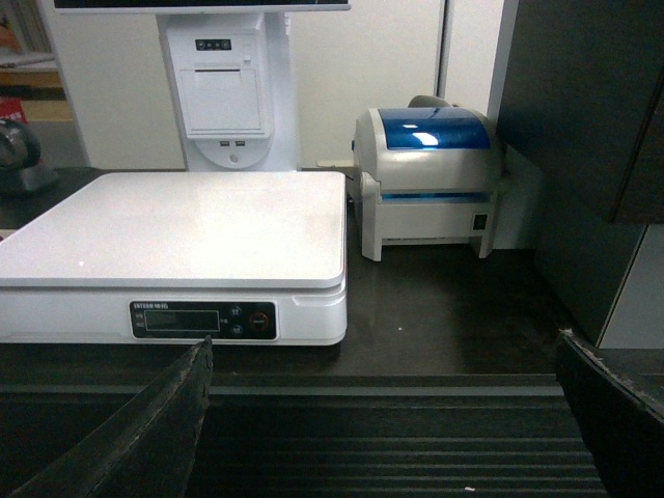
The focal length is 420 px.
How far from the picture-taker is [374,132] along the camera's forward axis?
0.513 meters

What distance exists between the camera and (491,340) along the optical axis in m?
0.425

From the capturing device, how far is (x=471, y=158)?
494 mm

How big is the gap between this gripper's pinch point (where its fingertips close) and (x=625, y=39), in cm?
30.1

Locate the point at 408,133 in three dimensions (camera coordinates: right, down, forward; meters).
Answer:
(0.082, -0.150, 0.501)

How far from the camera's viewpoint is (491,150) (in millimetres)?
496

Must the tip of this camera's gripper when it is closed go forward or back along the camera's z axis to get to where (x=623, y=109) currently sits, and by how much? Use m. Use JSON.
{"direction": "forward", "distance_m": 0.176}

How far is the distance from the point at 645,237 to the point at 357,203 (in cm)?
33.7

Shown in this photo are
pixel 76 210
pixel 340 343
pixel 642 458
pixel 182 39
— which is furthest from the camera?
pixel 182 39

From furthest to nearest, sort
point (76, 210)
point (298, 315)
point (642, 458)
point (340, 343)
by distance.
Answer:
point (76, 210) → point (340, 343) → point (298, 315) → point (642, 458)

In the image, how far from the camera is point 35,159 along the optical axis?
2.543 ft

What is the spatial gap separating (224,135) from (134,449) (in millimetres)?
604

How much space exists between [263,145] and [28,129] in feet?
1.530

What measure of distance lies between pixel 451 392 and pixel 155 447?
362 millimetres

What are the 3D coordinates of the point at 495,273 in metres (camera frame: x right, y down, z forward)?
(0.198, 0.020, 0.533)

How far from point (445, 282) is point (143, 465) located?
0.473 meters

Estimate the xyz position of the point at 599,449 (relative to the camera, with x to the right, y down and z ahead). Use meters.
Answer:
(0.052, 0.038, 0.083)

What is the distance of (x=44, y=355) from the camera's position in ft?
1.325

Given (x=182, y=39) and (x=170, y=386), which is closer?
(x=170, y=386)

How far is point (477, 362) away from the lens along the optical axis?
1.308ft

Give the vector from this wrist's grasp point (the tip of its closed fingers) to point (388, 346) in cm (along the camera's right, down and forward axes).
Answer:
(4.0, 6.5, 31.8)

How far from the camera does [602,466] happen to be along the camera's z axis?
0.275ft

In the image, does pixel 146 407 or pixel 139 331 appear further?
pixel 139 331

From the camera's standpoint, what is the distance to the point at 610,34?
0.289m

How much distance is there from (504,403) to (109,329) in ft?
1.245

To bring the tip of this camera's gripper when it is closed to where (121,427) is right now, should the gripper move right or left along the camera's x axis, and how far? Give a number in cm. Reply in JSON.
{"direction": "left", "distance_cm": 4.7}
